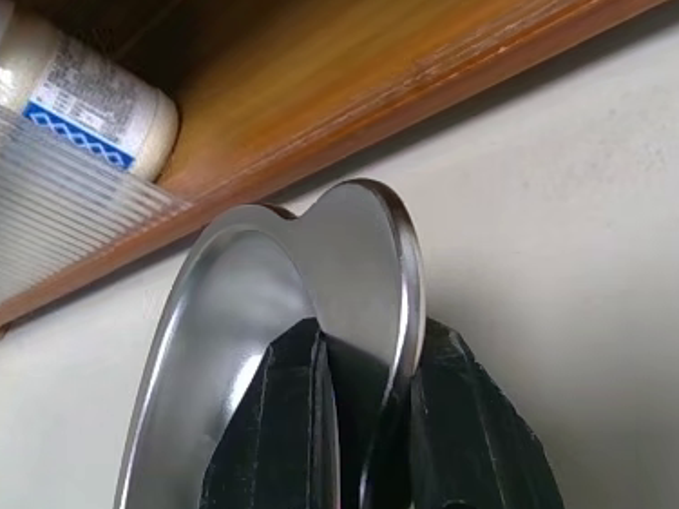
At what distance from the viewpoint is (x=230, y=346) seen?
7.05 inches

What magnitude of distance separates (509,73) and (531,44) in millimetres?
10

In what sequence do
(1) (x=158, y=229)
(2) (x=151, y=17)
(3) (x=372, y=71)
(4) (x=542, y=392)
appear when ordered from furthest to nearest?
1. (2) (x=151, y=17)
2. (1) (x=158, y=229)
3. (3) (x=372, y=71)
4. (4) (x=542, y=392)

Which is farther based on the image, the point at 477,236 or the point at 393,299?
the point at 477,236

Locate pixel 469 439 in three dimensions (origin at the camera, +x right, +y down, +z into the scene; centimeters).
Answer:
(1.4, 2.0, 7.6)

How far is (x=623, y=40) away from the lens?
0.17 metres

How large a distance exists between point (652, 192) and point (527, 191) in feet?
0.10

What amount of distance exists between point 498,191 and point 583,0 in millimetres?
46

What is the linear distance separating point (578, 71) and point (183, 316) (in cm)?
11.5

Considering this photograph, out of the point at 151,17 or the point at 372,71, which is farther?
the point at 151,17

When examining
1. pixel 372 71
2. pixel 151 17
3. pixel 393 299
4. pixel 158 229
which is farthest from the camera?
pixel 151 17

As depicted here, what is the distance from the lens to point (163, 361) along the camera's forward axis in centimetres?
18.5

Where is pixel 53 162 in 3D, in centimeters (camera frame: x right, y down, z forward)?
(-10.5, -3.4, 25.6)

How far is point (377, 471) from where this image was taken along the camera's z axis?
8.5 cm

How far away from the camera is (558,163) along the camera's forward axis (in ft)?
0.56

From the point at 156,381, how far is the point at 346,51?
118 millimetres

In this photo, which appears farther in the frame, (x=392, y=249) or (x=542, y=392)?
(x=542, y=392)

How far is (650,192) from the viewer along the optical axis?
0.15 meters

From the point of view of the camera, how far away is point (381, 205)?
9.8cm

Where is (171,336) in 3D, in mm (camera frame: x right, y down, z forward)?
(-44, 21, 185)

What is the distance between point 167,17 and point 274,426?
0.32m

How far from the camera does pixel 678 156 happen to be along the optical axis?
15.1 centimetres

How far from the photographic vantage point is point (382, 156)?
0.22m
